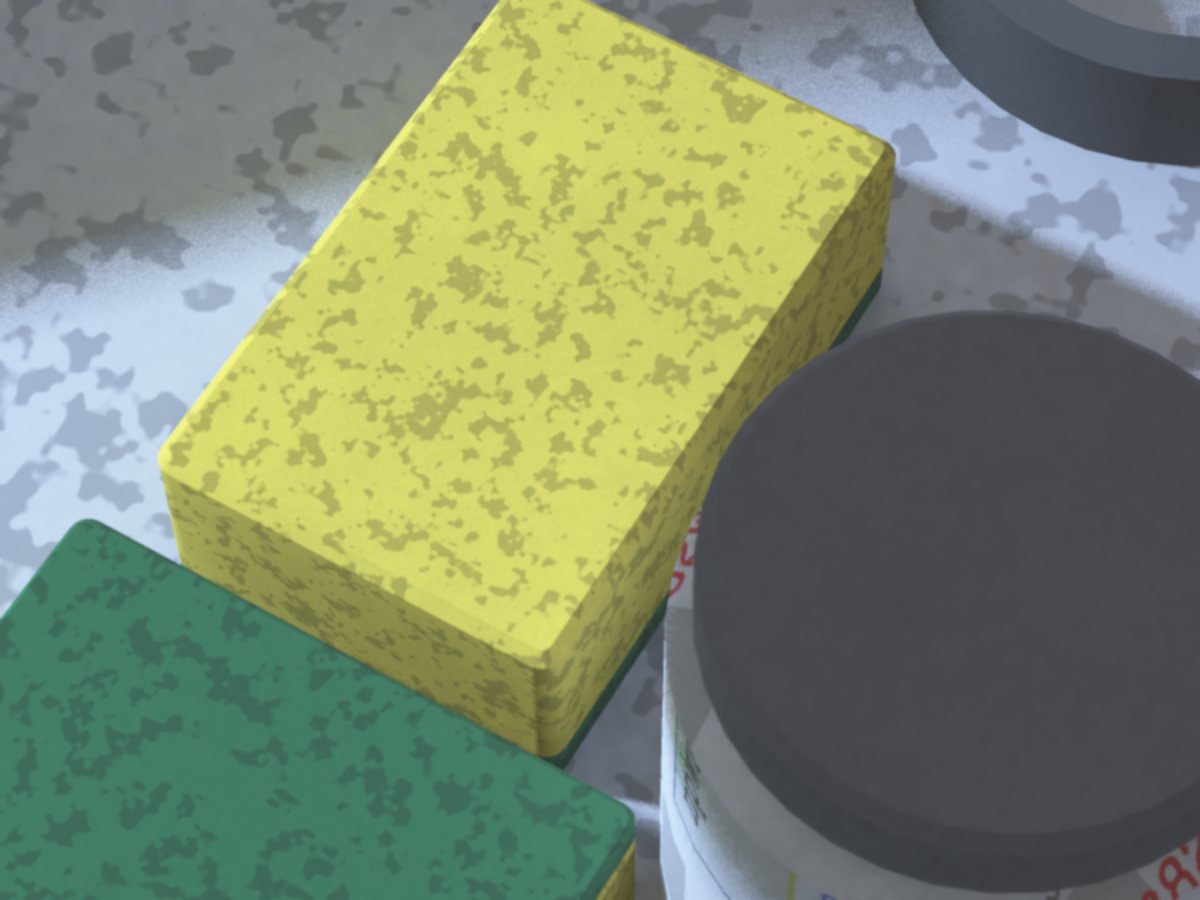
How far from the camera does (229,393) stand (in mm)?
530

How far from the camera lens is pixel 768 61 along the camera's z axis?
0.610 metres

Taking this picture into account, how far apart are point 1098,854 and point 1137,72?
19.7cm

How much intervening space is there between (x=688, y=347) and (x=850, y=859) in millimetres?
124

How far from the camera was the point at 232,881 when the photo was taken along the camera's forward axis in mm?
493

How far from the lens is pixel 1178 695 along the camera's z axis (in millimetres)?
423

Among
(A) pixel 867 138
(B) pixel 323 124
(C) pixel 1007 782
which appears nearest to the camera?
(C) pixel 1007 782

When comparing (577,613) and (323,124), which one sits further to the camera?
(323,124)

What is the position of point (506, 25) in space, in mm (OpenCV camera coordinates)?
(-15, -67, 565)

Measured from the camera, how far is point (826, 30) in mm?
613

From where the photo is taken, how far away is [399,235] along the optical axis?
545 mm

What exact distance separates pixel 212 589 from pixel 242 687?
0.017 m

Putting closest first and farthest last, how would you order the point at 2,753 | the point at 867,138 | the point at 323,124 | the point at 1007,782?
the point at 1007,782
the point at 2,753
the point at 867,138
the point at 323,124

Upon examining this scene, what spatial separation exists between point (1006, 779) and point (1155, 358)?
6.2 centimetres

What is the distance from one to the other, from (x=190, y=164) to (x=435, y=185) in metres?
0.067

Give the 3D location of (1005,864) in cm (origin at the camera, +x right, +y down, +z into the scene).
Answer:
(4.8, 4.9, 41.7)

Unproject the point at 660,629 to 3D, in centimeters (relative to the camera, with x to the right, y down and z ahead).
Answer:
(0.9, 2.8, 55.4)

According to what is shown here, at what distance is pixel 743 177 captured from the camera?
55.0 cm

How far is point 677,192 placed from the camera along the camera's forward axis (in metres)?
0.548

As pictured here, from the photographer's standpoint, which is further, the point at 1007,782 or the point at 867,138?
the point at 867,138

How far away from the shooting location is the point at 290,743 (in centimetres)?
50.4

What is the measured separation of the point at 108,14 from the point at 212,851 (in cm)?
18.1
